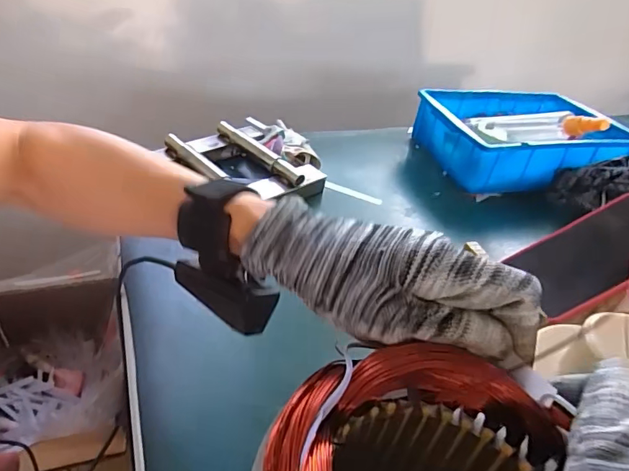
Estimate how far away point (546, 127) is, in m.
0.617
